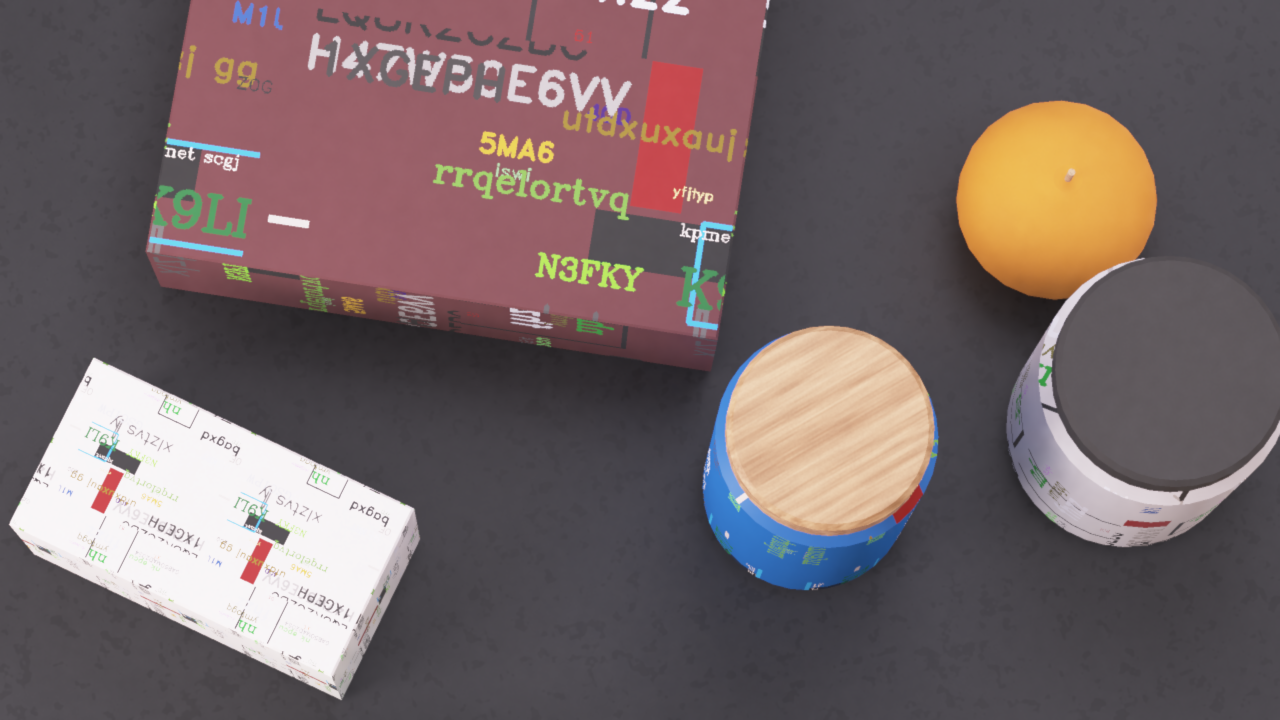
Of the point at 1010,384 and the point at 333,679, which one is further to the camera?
the point at 1010,384

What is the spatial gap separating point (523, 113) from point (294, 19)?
0.088 metres

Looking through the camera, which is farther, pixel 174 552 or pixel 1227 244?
pixel 1227 244

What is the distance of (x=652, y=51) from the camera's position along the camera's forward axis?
1460 millimetres

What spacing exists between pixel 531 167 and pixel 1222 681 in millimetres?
312

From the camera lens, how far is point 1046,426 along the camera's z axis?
139.8 centimetres

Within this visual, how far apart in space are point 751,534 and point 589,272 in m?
0.113

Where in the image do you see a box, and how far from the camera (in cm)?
(217,528), 141.1 cm

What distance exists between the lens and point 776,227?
151.2 cm

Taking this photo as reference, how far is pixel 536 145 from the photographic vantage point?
1452mm

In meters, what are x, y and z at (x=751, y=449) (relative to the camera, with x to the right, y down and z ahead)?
(0.037, 0.030, 1.361)

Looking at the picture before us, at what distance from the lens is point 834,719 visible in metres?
1.478

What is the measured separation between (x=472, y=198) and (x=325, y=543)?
5.31 inches

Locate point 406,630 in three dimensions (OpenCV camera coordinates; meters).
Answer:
(-0.084, 0.098, 1.480)

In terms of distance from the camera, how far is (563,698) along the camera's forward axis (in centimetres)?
147.7

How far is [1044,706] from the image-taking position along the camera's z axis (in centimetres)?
148.1

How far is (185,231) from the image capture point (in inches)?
56.82
